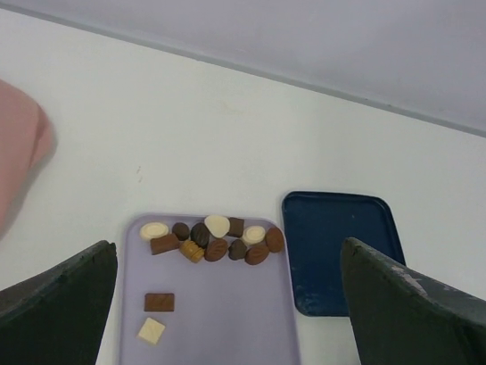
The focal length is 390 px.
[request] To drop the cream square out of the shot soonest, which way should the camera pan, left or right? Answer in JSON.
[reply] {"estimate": "right"}
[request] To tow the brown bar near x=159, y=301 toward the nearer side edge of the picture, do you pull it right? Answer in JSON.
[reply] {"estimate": "no"}
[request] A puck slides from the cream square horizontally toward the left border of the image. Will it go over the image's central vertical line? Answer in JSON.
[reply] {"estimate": "no"}
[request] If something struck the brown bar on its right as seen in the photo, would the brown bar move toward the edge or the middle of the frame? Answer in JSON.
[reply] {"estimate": "the edge"}
